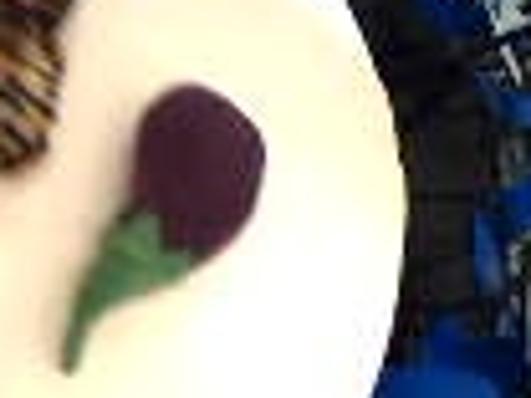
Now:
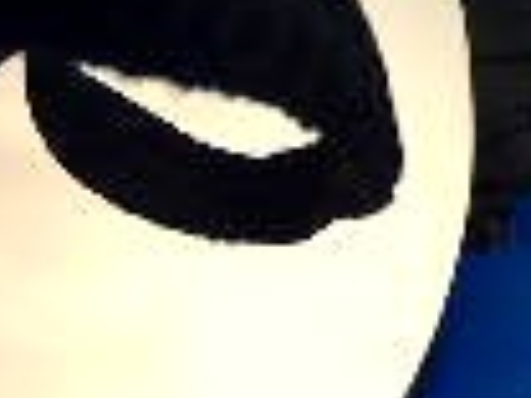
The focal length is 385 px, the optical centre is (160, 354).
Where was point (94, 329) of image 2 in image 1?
out of view
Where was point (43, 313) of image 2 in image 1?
out of view
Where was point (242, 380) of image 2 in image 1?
out of view
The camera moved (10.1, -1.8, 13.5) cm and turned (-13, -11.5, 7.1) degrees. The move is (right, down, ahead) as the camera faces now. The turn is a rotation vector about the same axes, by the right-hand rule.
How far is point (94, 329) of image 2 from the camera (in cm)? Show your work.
In image 1: out of view, so can't triangulate
Depth by eye ≈ 15.8 cm
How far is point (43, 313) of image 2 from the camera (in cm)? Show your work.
In image 1: out of view, so can't triangulate
Depth by eye ≈ 15.0 cm
